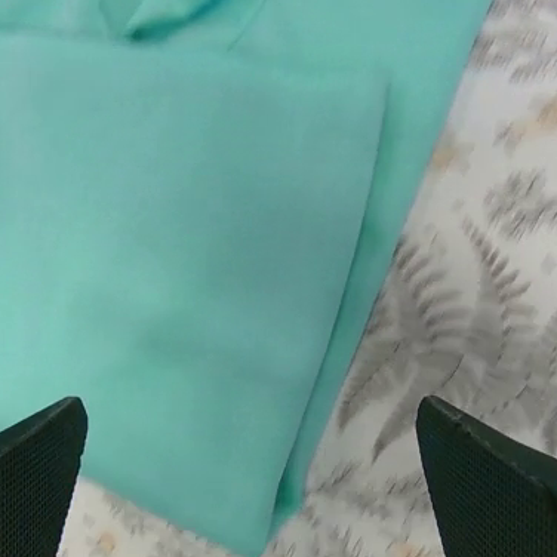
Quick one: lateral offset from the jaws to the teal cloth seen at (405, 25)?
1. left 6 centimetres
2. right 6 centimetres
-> 2
